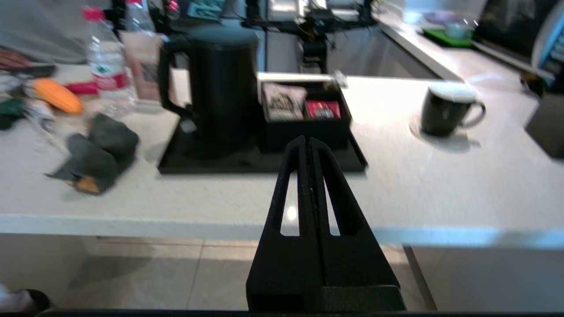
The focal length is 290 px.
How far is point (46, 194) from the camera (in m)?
0.42
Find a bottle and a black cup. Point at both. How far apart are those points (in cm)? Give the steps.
Bottle: pixel (104, 51), depth ≈ 54.7 cm
Black cup: pixel (451, 98), depth ≈ 56.1 cm
Difference across the image ≈ 68.5 cm
Depth difference = 56.1 - 54.7 = 1.4 cm
Total distance = sqrt(difference across the image^2 + depth difference^2) = sqrt(68.5^2 + 1.4^2) = 68.5 cm
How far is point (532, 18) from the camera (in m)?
0.89
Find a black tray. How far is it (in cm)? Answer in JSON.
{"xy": [192, 156], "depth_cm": 51.4}
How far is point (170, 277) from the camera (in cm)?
112.1
